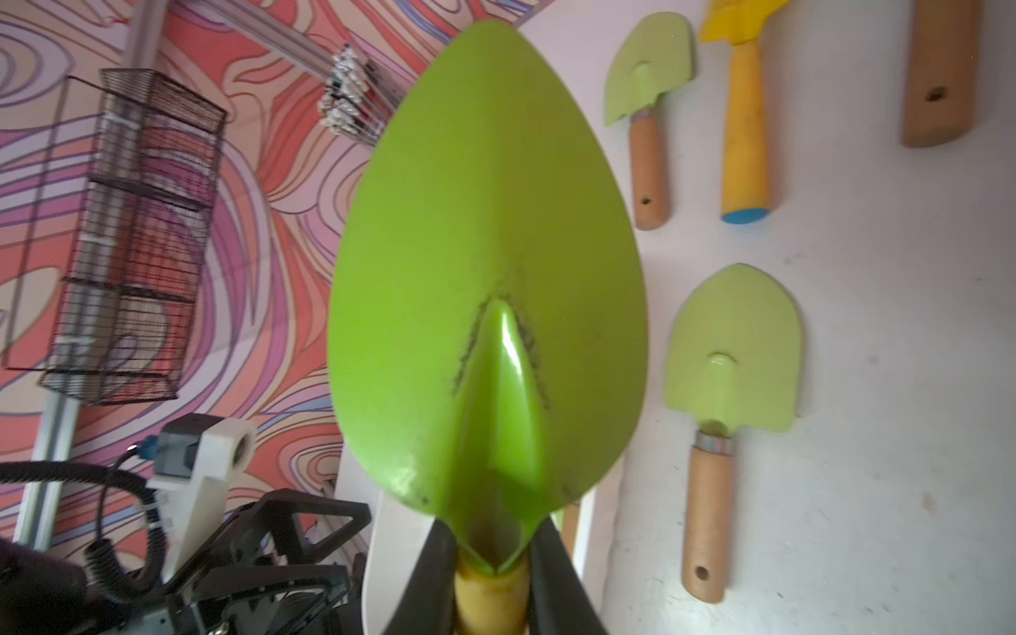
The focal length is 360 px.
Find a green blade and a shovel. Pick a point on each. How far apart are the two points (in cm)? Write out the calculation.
Green blade: pixel (488, 345), depth ≈ 6.5 cm
Shovel: pixel (735, 338), depth ≈ 22.1 cm
Difference across the image ≈ 15.3 cm
Depth difference = 22.1 - 6.5 = 15.6 cm
Total distance = √(difference across the image² + depth difference²) = √(15.3² + 15.6²) = 21.9 cm
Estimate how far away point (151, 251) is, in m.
0.516
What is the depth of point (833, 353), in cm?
19.4
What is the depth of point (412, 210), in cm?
7.1
